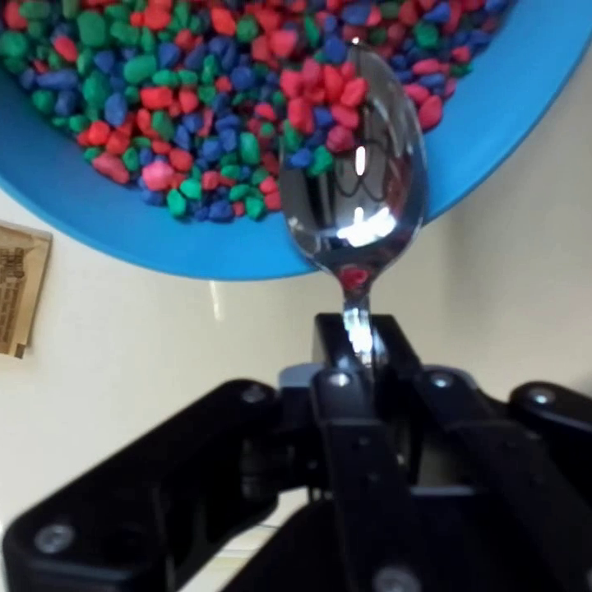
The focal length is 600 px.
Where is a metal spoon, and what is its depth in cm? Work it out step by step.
Location: (355, 208)
Endpoints: (281, 186), (418, 229)
Size in the image = √((418 - 281)² + (229 - 186)²) = 144 px
Real size ≈ 4.0 cm
Distance = focal length · real size / size in the image = 600 · 4.0 / 144 = 16.7 cm
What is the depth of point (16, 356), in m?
0.25
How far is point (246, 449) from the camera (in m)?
0.11
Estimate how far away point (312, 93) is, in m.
0.17
